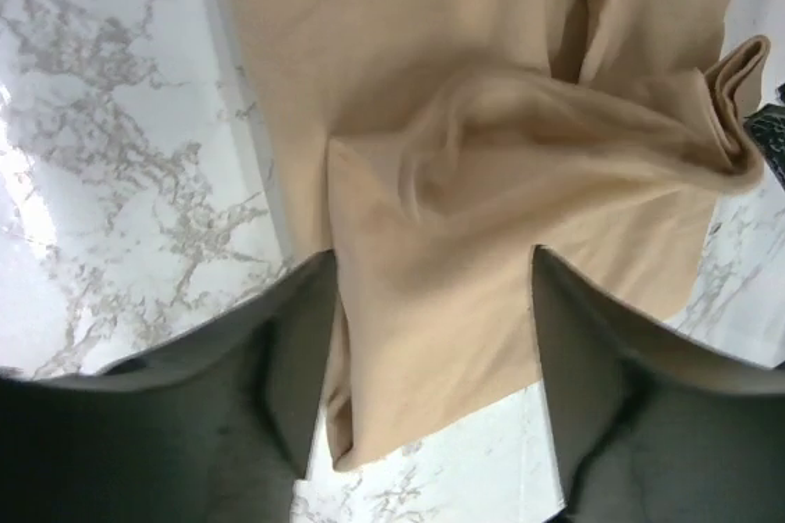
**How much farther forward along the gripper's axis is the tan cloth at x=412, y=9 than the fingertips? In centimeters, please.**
about 9.2 cm

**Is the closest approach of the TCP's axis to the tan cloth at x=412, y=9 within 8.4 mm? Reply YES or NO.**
NO

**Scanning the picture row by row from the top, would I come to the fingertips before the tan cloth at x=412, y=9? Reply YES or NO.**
NO

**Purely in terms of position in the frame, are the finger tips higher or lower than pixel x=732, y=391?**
higher

